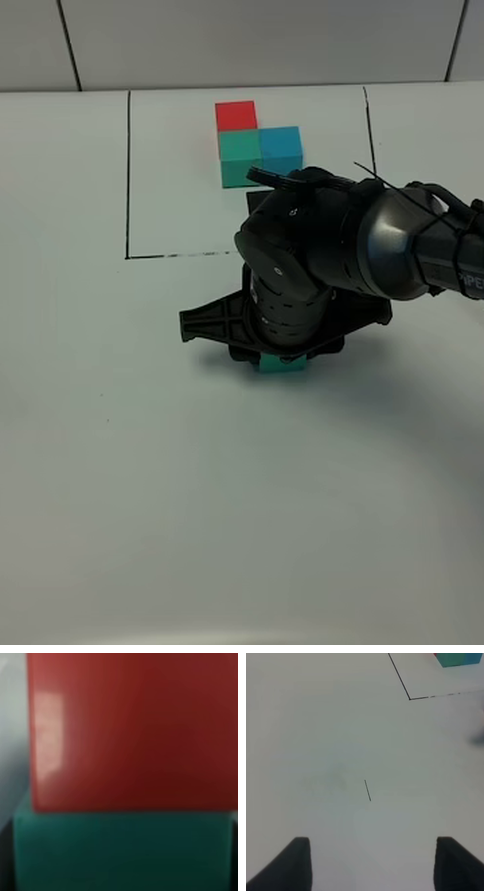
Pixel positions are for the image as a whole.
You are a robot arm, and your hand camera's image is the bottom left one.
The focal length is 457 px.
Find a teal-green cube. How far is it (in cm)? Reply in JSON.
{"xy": [122, 855], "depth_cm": 9.6}
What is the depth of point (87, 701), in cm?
8.7
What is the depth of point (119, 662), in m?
0.09
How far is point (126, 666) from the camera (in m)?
0.09
